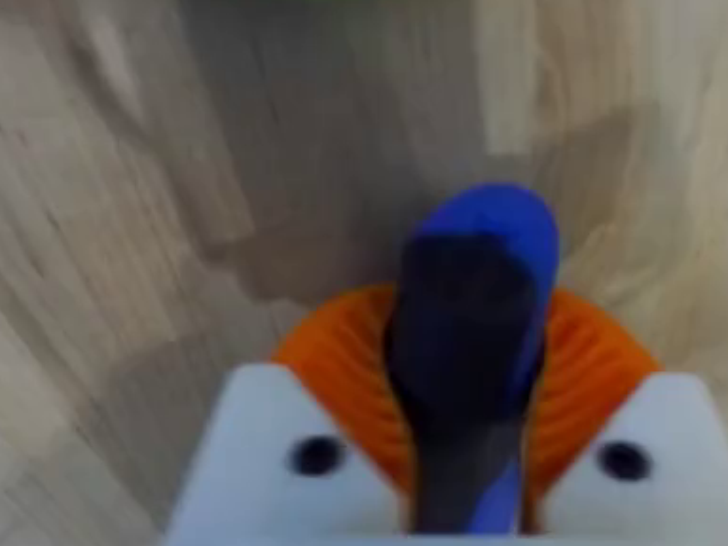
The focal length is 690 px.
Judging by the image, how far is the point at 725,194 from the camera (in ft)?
0.65

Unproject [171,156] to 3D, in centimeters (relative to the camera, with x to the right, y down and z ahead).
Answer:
(-4.2, -2.6, 16.2)

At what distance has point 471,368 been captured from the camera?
152mm

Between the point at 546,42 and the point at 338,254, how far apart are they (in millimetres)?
76

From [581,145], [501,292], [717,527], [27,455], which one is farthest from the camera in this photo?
[27,455]

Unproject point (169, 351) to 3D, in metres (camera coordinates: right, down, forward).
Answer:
(-0.053, 0.022, 0.201)

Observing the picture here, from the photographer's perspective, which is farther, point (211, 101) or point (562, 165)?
point (562, 165)

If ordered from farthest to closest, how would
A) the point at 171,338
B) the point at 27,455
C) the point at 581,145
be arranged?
the point at 27,455 > the point at 171,338 > the point at 581,145

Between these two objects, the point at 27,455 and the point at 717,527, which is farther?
the point at 27,455

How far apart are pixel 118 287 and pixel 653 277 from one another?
158 mm

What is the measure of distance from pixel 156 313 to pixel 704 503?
0.14 meters

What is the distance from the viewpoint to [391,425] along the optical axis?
5.59 inches

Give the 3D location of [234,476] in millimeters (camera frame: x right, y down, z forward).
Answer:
(-22, 36, 127)

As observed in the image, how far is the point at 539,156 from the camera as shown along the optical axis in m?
0.18

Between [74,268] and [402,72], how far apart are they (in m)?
0.09

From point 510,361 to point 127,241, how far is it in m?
0.10

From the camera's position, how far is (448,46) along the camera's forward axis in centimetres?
15.4

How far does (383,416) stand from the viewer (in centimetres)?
14.4

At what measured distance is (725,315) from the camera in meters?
0.24

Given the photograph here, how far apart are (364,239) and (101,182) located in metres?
0.06

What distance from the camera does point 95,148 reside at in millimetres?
158

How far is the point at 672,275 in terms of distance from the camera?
217mm

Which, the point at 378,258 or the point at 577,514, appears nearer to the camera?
the point at 577,514
